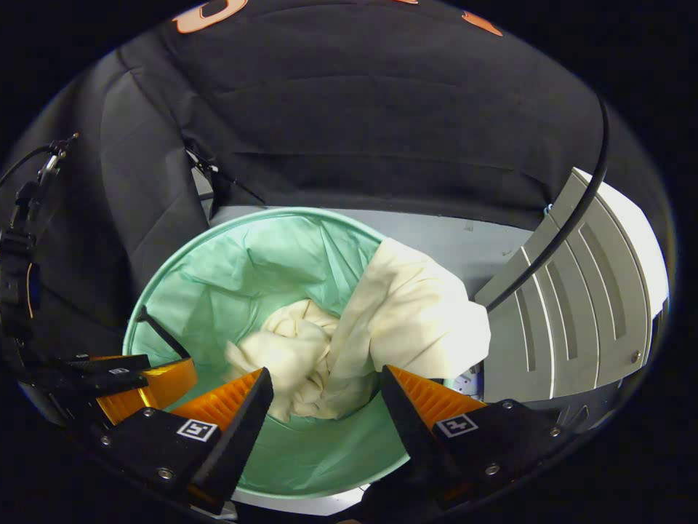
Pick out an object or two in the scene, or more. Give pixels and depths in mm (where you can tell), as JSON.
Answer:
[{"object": "grey ribbed panel", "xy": [578, 291]}, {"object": "light floor", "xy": [469, 240], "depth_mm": 907}, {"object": "hamper", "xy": [258, 247], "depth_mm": 303}, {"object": "black cable", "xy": [572, 220]}]

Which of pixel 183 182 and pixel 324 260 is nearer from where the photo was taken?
pixel 324 260

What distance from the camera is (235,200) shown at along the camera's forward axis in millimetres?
934

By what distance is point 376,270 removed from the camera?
0.241m

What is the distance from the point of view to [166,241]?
64.4cm

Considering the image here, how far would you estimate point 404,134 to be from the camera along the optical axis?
2.205 ft

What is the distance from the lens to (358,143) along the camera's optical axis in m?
0.728

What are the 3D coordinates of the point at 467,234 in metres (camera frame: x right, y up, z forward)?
(0.526, 0.137, 0.923)

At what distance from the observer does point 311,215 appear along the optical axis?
28.8 cm

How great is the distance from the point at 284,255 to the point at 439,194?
83.2 centimetres

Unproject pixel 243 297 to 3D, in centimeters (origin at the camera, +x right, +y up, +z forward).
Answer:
(-17.7, -6.8, 36.0)

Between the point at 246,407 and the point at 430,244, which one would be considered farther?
the point at 430,244

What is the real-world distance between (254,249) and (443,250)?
2.535 ft

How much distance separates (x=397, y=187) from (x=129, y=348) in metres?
1.004

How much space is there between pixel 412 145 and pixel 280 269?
701mm

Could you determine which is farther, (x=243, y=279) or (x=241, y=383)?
(x=243, y=279)

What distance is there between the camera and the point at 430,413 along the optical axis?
0.268 ft

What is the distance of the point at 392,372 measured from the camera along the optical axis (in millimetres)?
136
